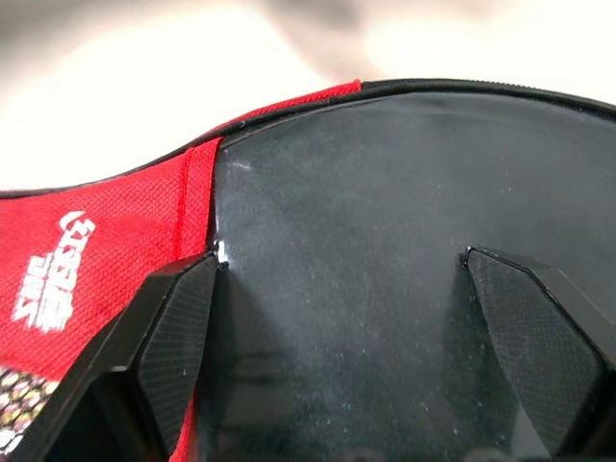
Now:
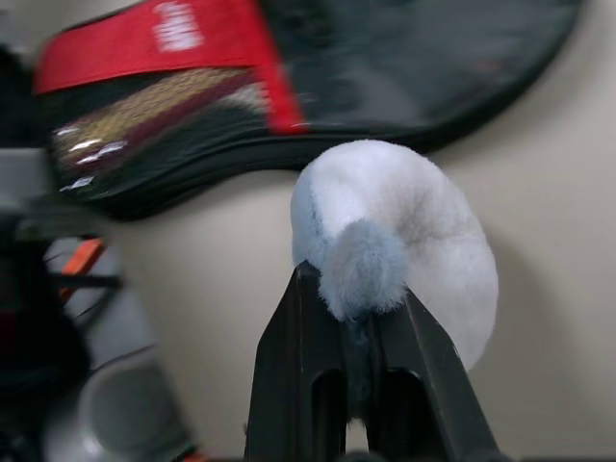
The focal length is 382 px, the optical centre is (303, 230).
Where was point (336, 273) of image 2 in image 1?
moved
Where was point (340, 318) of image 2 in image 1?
moved
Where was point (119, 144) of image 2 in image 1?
out of view
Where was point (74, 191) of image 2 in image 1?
out of view
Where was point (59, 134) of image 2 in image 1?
out of view
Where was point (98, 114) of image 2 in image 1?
out of view
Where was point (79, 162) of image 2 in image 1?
out of view
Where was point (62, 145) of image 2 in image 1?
out of view
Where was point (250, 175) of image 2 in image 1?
out of view
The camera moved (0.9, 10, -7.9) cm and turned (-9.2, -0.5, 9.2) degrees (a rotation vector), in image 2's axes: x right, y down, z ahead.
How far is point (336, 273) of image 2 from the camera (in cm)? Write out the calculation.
In image 1: it moved, so can't triangulate
Depth by eye ≈ 6.7 cm
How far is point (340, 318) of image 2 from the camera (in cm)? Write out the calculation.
In image 1: it moved, so can't triangulate
Depth by eye ≈ 6.7 cm
